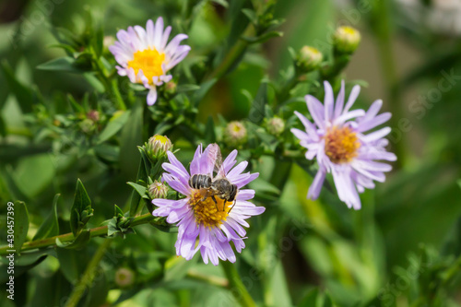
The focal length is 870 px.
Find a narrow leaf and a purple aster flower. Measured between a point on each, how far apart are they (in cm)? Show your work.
Narrow leaf: at (20, 224), depth ≈ 20.1 cm
Purple aster flower: at (345, 144), depth ≈ 22.1 cm
Gap across the image ≈ 8.0 cm
Depth gap = 22.1 − 20.1 = 2.0 cm
Distance = √(gap across the image² + depth gap²) = √(8.0² + 2.0²) = 8.2 cm
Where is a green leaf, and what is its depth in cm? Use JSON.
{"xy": [132, 142], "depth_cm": 21.7}
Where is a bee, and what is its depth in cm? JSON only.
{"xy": [215, 182], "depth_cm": 20.1}
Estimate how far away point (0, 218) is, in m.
0.235
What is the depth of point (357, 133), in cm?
22.1
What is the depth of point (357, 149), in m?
0.223
